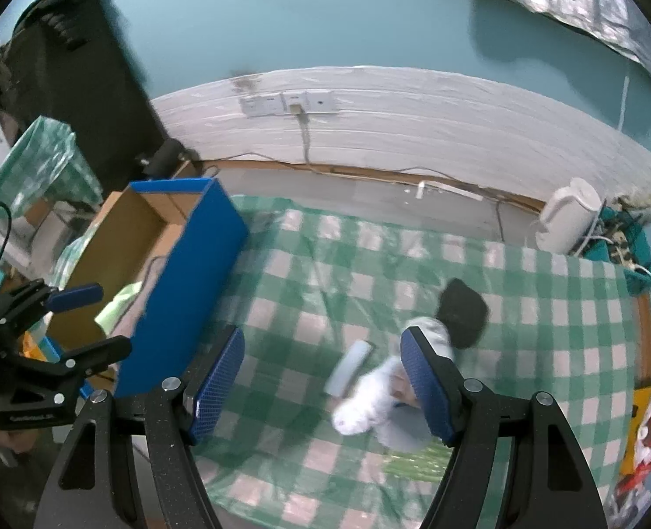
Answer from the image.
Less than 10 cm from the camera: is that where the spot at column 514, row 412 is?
yes
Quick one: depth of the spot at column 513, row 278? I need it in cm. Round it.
Estimated at 29 cm.
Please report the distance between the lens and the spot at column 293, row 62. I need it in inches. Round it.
Its depth is about 25 in.
